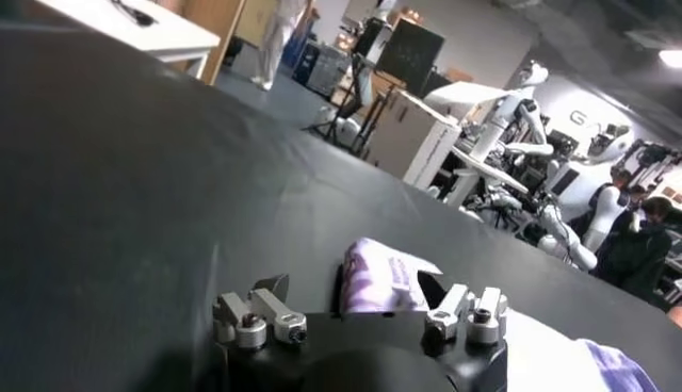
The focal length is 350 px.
The range from the camera to the shirt located at x=378, y=282 is 242 millimeters.
The range from the camera to the point at x=448, y=61 is 6680 millimeters.
The range from the camera to the point at x=611, y=343 is 449 millimeters.
The range from the camera to the point at x=135, y=215 is 227 millimeters.
The range from the camera to the point at x=188, y=53 is 860 millimeters.
The range from the camera to the point at x=528, y=306 is 416 millimeters.
The distance from the camera to the point at x=311, y=174 is 437 millimeters.
The point at x=125, y=56 is at a depth of 469 millimeters.
